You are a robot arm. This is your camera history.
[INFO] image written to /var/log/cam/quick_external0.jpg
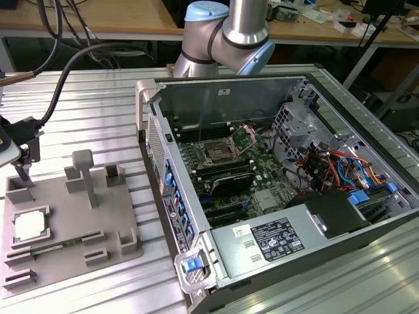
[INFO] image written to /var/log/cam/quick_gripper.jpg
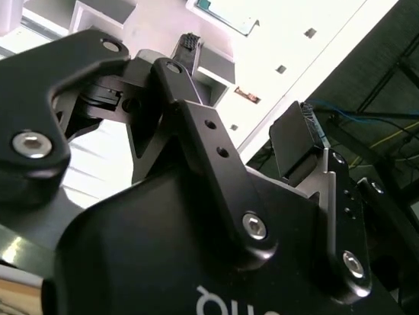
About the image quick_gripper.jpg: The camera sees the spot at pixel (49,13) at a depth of 24.8 centimeters.
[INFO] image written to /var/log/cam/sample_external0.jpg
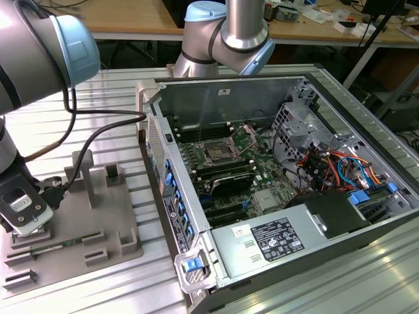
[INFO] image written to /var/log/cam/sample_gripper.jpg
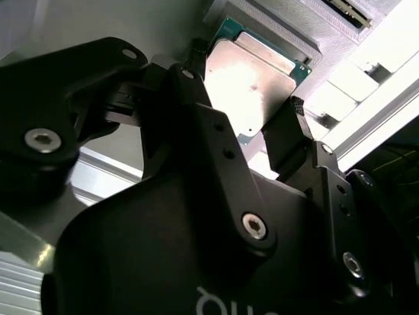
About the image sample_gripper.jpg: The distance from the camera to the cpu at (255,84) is 14.9 centimeters.
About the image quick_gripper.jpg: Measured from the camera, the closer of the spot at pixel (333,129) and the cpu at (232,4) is the cpu at (232,4).
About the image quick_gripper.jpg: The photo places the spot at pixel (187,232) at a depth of 7.0 centimeters.
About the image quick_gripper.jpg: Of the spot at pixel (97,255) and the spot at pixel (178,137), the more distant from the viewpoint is the spot at pixel (178,137).
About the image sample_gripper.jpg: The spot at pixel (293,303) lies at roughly 6.8 centimeters from the camera.
